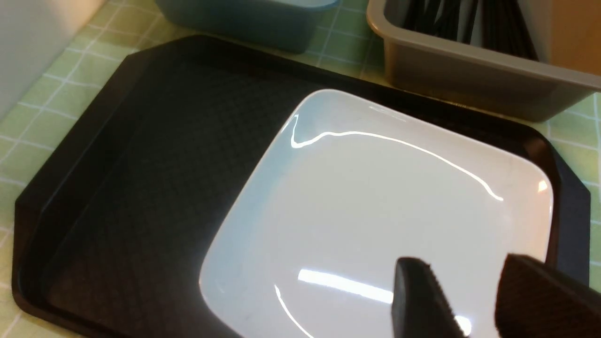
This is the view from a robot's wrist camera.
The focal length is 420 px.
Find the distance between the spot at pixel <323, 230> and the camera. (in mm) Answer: I'd estimate 352 mm.
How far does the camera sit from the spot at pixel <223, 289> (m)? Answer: Looks like 0.325 m.
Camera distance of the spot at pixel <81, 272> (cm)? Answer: 33.0 cm or so.
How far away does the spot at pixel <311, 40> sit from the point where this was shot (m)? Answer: 0.441 m from the camera.
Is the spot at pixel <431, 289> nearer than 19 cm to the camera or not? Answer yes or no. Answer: yes
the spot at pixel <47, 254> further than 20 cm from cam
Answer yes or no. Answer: yes
